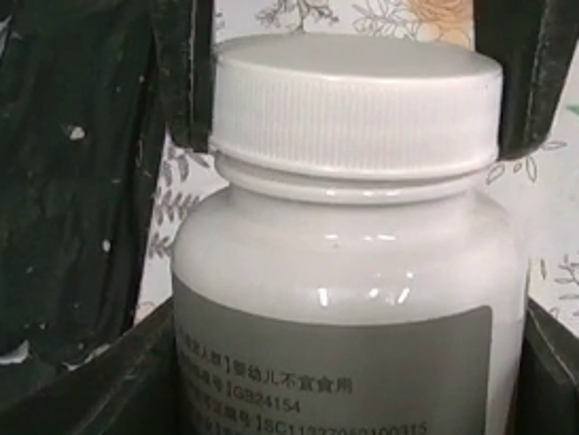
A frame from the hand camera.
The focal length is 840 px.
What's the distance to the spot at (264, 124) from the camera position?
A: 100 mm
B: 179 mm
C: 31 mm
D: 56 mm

A

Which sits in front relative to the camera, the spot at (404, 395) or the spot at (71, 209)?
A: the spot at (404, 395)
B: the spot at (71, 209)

A

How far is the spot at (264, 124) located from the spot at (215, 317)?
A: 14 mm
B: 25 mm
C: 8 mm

B

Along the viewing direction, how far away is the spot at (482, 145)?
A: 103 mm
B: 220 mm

A

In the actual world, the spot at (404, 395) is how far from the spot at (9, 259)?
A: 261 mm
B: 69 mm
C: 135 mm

A

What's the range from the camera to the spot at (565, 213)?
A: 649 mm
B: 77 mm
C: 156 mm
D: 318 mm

D

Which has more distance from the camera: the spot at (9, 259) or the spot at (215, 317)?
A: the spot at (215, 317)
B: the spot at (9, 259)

B

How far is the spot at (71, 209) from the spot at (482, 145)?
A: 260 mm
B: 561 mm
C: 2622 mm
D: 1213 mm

A

